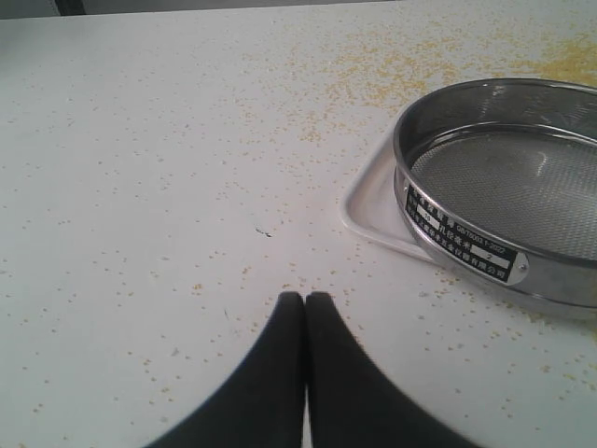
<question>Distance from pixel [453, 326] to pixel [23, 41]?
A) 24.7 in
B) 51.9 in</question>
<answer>A) 24.7 in</answer>
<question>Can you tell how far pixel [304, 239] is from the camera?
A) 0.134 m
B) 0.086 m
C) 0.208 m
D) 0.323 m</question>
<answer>D) 0.323 m</answer>
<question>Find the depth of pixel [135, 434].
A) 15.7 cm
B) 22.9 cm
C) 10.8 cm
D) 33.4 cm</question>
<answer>B) 22.9 cm</answer>
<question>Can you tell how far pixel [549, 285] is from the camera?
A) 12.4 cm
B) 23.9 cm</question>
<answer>B) 23.9 cm</answer>
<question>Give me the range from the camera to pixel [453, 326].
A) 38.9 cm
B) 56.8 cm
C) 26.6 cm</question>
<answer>C) 26.6 cm</answer>
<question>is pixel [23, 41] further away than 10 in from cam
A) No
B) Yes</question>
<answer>B) Yes</answer>
